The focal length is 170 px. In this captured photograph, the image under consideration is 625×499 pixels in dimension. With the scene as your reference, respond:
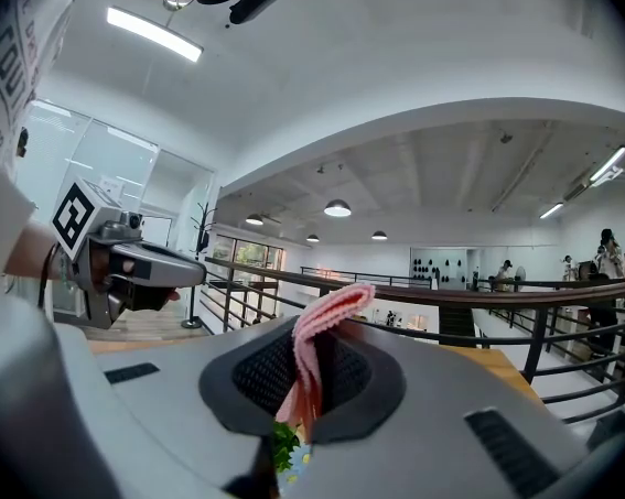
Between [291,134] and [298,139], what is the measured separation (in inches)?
6.63

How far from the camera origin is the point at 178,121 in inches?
61.56

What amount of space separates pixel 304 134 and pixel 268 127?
905 millimetres

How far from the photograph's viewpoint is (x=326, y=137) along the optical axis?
122.3 centimetres

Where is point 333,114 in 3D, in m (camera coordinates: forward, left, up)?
(1.220, -0.194, 1.209)

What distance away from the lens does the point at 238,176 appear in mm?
2087

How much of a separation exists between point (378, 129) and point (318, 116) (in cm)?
66.4

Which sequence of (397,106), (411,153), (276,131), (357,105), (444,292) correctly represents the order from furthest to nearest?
(411,153)
(276,131)
(357,105)
(397,106)
(444,292)

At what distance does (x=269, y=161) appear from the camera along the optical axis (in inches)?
65.55

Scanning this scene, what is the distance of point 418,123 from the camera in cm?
89.6

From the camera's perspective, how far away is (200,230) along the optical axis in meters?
2.029

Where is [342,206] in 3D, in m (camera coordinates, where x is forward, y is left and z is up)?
(2.941, -0.544, 0.779)

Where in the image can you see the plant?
(284,444)

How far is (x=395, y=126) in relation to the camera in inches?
38.50

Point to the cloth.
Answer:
(325, 318)

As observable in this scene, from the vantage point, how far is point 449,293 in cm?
68.6

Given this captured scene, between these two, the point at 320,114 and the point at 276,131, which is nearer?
the point at 320,114

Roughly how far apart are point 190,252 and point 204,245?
38.5cm

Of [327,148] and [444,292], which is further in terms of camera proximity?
[327,148]
